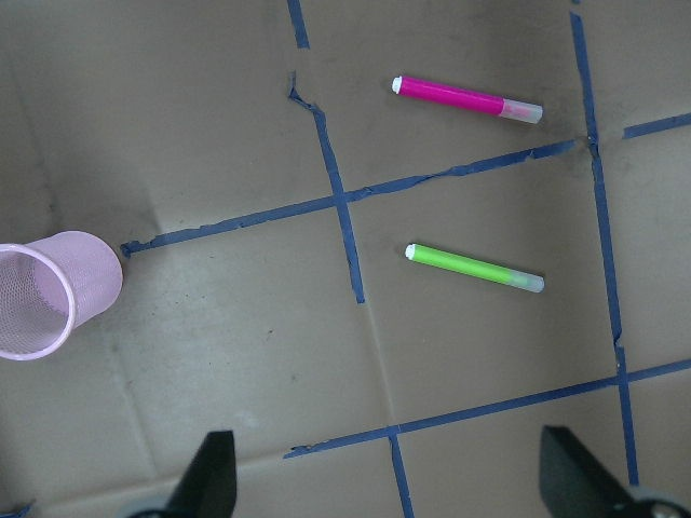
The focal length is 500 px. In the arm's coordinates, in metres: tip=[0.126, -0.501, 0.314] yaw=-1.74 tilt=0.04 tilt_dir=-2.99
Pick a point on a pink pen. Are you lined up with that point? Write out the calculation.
Pink pen: at (408, 86)
Where the gripper would land: (357, 277)
Error right in the image ≈ 0.048 m
Error up in the image ≈ 0.171 m
Image right, in the arm's axes = (cos(yaw), sin(yaw)) = (cos(-1.74), sin(-1.74)) = (-0.168, -0.986)
Image up, in the arm's axes = (-sin(yaw), cos(yaw)) = (0.986, -0.168)
Move = error right · image right + error up · image up = 0.048 · (-0.168, -0.986) + 0.171 · (0.986, -0.168) = (0.161, -0.076) m
New position = tip + move = (0.126, -0.501) + (0.161, -0.076) = (0.287, -0.577) m
Length of the move = √(0.161² + (-0.076)²) = 0.178 m
Lined up (within 0.02 m)? 0.178 ≥ 0.02, so no
